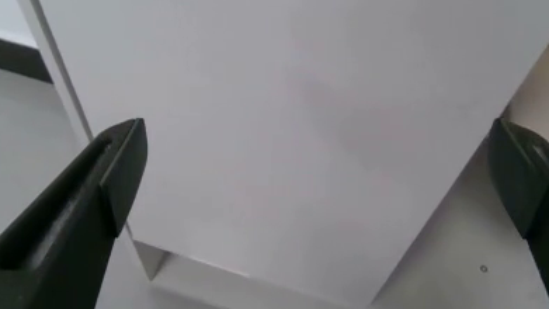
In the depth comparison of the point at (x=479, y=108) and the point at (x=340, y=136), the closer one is the point at (x=479, y=108).
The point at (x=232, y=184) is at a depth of 37 cm.
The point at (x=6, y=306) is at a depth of 7 cm.
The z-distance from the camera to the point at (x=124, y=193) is 11 cm.
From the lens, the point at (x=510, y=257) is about 53 cm away.
